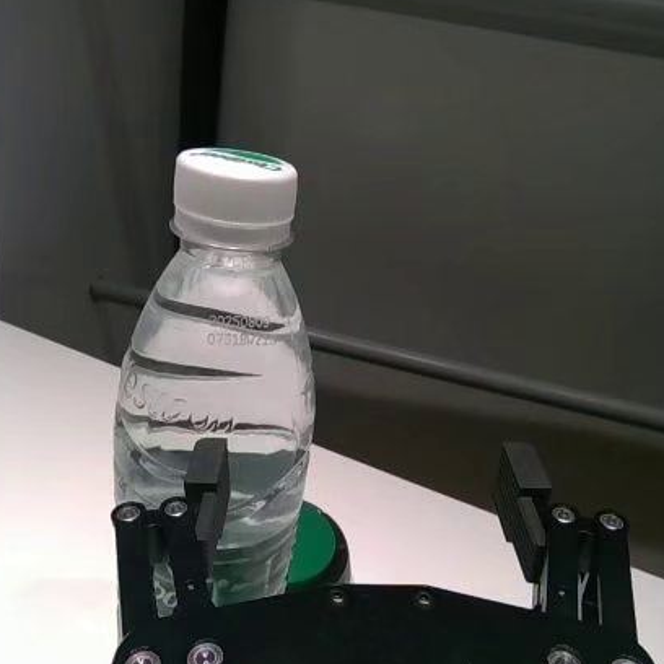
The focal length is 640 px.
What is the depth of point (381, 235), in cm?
79.8
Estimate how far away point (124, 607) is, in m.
0.123
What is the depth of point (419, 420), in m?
0.911
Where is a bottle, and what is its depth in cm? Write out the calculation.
Location: (217, 357)
Edge pixels: (124, 362), (313, 388)
Span in pixels = sqrt((313 - 124)^2 + (388 - 362)^2) = 191 px
Physical span ≈ 5.3 cm
Distance = focal length * physical span / span in pixels = 640 * 5.3 / 191 = 17.8 cm
